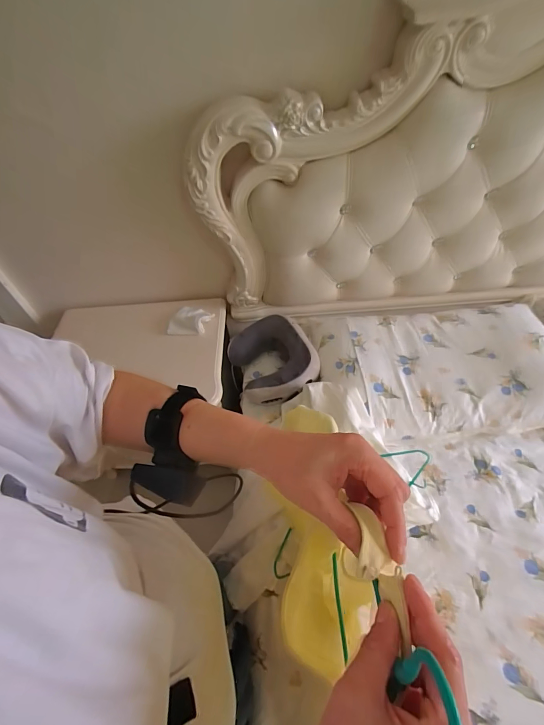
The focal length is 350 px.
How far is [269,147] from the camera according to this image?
79.1cm

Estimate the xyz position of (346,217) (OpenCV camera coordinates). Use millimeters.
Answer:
(195, -382, 925)

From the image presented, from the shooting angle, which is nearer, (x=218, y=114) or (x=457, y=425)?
(x=218, y=114)

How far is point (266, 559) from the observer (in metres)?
0.782

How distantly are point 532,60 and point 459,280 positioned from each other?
1.788ft

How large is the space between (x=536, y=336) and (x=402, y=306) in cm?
38.9

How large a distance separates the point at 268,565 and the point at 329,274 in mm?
777

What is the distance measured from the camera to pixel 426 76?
72.7cm

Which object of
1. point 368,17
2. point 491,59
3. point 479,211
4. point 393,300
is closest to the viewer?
point 491,59

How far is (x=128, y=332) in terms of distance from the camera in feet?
3.748

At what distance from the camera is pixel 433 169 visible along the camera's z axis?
856 millimetres

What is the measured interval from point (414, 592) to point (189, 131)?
0.893 metres

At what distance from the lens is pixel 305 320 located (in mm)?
1201

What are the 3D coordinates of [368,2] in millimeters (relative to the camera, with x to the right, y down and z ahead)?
(214, -796, 780)

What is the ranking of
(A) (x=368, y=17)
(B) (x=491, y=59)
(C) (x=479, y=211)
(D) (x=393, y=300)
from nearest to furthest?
(B) (x=491, y=59) → (A) (x=368, y=17) → (C) (x=479, y=211) → (D) (x=393, y=300)

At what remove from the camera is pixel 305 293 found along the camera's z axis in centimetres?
110.2

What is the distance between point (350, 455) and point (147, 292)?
105.7 cm

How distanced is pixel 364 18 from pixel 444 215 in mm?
494

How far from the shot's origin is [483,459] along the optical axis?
91.6cm

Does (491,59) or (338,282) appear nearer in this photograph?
(491,59)

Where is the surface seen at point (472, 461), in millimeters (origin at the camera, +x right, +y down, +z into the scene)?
(520, 257, 916)

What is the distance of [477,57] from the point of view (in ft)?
2.350

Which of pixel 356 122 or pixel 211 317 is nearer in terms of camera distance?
pixel 356 122
